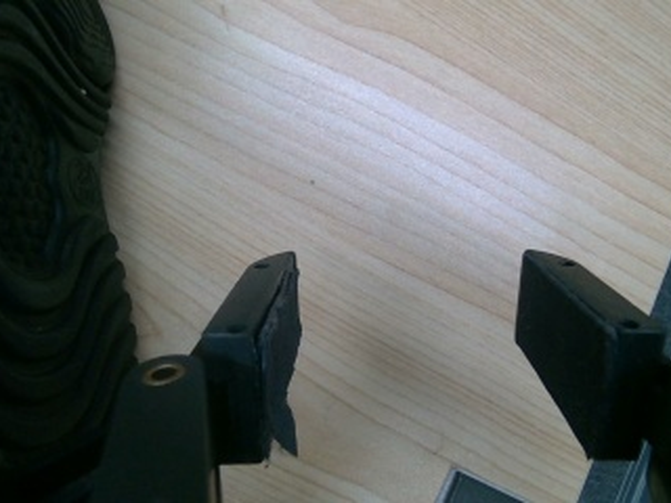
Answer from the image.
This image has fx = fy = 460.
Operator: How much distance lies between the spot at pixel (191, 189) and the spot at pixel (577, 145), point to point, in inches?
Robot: Estimated: 5.3in.
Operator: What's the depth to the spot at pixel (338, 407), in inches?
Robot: 5.5in from the camera.
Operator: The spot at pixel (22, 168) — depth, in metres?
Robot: 0.101m, roughly.
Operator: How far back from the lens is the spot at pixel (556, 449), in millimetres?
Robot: 143mm or so.
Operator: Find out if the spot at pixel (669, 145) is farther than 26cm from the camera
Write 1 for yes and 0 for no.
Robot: 0
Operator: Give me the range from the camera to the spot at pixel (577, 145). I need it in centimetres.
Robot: Depth: 16.0cm.
